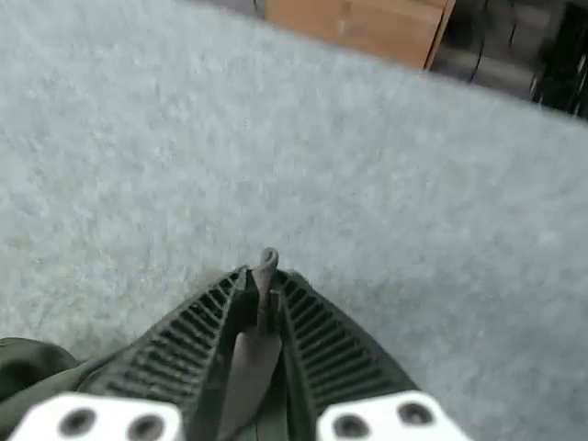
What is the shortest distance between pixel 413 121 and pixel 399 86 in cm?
3.8

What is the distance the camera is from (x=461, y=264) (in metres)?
0.313

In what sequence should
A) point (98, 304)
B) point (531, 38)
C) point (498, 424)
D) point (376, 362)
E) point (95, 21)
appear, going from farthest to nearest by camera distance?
point (531, 38) > point (95, 21) > point (98, 304) > point (498, 424) > point (376, 362)

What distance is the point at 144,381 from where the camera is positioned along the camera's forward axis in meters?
0.084

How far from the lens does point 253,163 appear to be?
0.360m

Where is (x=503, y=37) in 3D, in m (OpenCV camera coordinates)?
(0.642, -0.534, 1.255)

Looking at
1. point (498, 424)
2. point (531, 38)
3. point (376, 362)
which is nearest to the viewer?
point (376, 362)

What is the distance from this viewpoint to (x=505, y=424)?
10.82 inches

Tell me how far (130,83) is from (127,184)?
108 mm

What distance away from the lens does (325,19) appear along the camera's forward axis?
1.022 meters

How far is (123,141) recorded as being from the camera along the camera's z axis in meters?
0.382

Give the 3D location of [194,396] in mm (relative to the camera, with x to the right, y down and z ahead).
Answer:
(-19, 36, 83)

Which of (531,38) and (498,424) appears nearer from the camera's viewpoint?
(498,424)

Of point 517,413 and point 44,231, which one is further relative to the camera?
point 44,231

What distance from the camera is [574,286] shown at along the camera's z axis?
302 mm

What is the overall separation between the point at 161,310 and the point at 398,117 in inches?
9.93

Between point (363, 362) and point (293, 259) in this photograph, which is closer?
point (363, 362)

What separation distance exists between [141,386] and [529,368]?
0.946 feet

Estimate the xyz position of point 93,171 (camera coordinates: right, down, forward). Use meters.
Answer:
(-0.175, -0.039, 0.375)

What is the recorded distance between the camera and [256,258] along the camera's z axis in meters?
0.329

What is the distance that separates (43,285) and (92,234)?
0.054 m

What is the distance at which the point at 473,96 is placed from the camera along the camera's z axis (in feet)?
1.183
